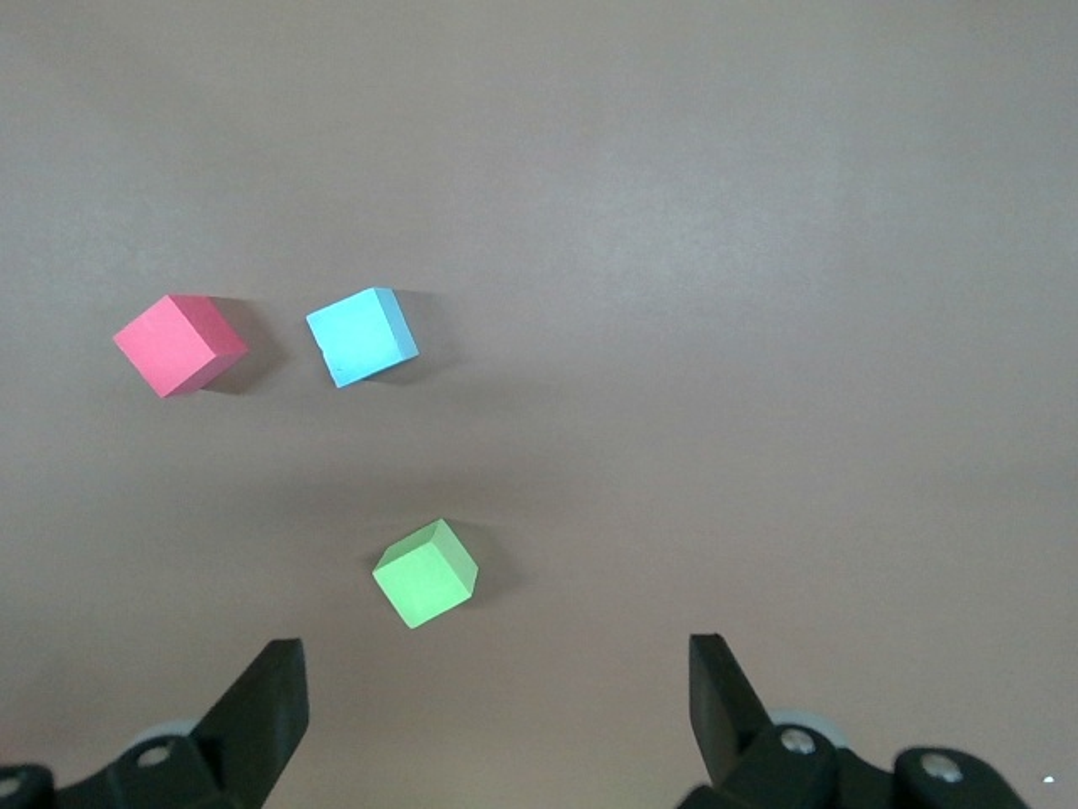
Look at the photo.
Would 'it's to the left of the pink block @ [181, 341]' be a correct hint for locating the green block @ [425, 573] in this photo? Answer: No
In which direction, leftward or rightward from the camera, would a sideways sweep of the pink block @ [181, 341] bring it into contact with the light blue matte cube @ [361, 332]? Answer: Rightward
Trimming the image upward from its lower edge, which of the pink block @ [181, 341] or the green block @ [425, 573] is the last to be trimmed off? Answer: The pink block
